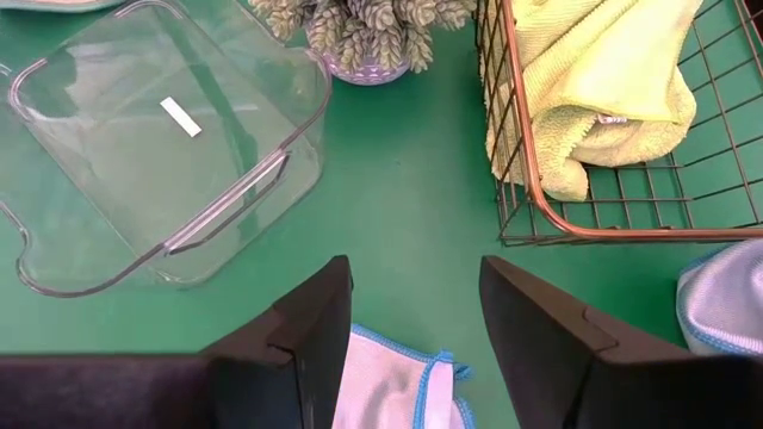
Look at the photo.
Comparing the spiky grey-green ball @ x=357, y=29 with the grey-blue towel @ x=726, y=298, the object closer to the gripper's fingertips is the spiky grey-green ball.
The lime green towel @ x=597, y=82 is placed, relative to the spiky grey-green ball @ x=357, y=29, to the right in this shot.
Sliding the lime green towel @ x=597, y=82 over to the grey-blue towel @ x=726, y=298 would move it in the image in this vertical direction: down.
